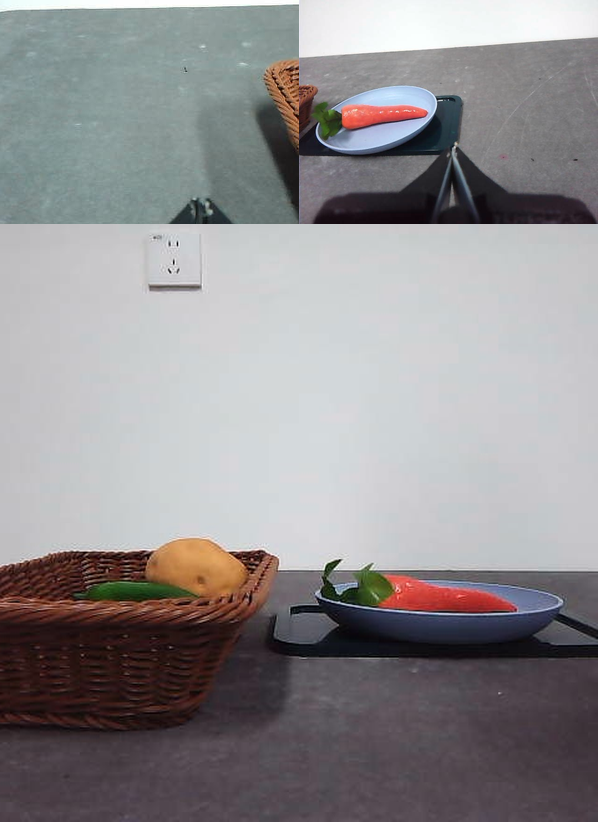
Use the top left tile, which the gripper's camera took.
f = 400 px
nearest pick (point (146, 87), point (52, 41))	point (146, 87)
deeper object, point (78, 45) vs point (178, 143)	point (78, 45)
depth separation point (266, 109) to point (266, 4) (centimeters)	32
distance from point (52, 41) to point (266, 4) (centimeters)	39
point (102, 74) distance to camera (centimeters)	50
